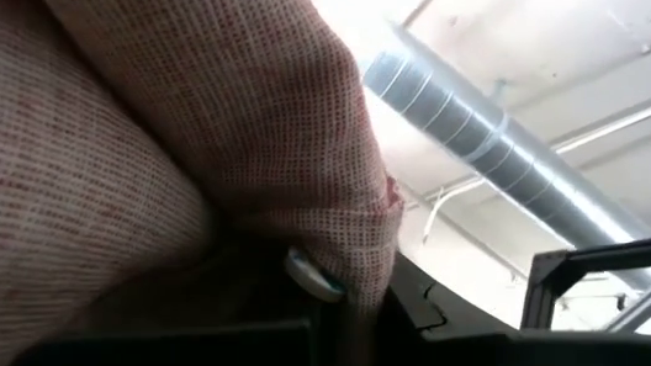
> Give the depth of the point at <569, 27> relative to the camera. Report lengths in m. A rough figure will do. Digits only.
1.6
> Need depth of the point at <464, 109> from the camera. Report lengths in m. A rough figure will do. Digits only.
1.7
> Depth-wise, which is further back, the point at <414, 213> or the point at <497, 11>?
point at <414, 213>
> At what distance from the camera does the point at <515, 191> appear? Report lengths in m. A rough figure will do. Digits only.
1.8
